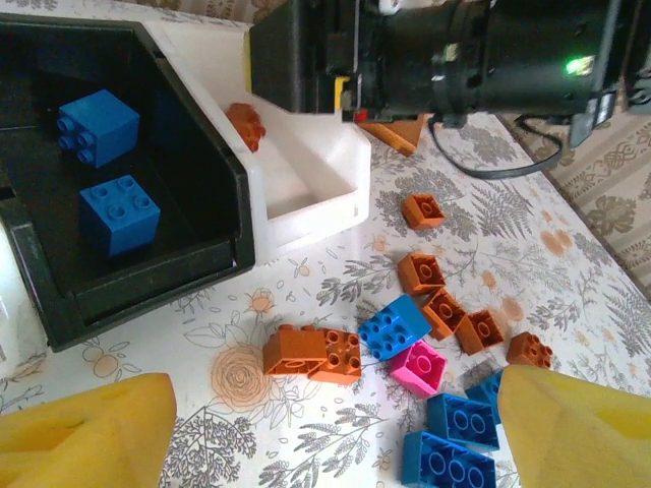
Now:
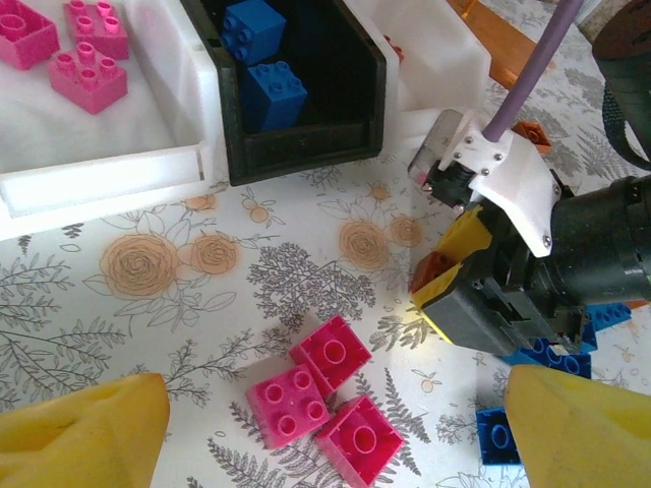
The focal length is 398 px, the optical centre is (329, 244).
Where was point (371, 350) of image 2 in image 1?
out of view
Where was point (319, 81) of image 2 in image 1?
[182, 184]
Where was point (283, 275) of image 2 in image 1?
hidden
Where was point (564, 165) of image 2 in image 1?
[460, 229]
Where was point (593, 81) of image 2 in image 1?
[482, 133]
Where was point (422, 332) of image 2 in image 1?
[313, 474]
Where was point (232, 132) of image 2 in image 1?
[41, 297]
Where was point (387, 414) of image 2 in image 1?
out of view
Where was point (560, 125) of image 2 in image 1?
[455, 185]
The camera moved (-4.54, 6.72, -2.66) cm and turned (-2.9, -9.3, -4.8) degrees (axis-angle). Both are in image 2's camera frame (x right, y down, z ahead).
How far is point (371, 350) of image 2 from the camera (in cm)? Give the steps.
Same point in image 1: out of view, so can't triangulate
Depth by eye ≈ 25.0 cm
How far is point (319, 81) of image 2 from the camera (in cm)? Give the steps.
Same point in image 1: (182, 184)
Lens distortion: small
Corrected for the turn = (182, 184) rotated by (2.9, 9.3, 4.8) degrees = (257, 157)
Disparity in y = 157 − 81 = 76 px
Pixels from centre = 157 − 244 = -87 px
Depth = (focal length × move down − pixels from centre × move ahead) ÷ disparity = (398 × 6.72 − (-87) × (-2.66)) ÷ 76 = (2674.56 − 231.42) ÷ 76 = 2443.14 ÷ 76 = 32.1 cm
